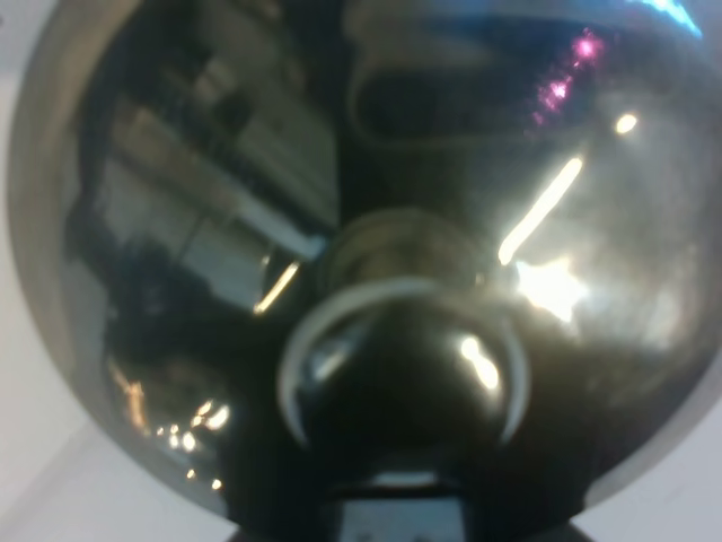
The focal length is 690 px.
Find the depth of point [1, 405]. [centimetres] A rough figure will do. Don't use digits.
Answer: Thirty-nine centimetres
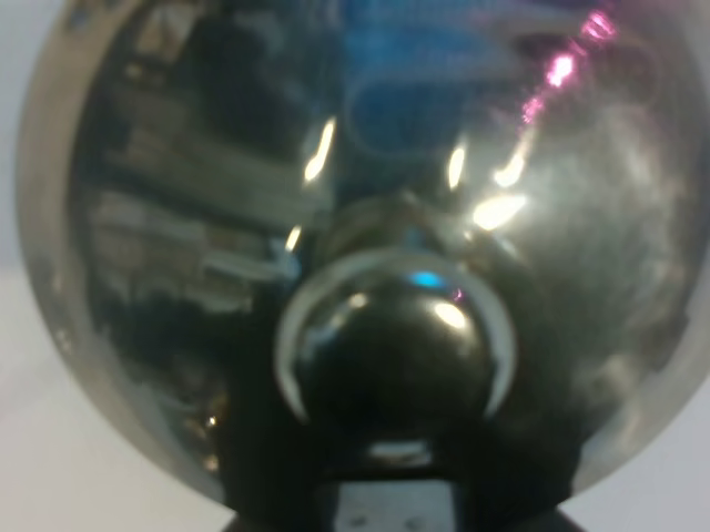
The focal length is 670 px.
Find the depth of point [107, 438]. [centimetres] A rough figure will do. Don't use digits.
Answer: Twenty-nine centimetres
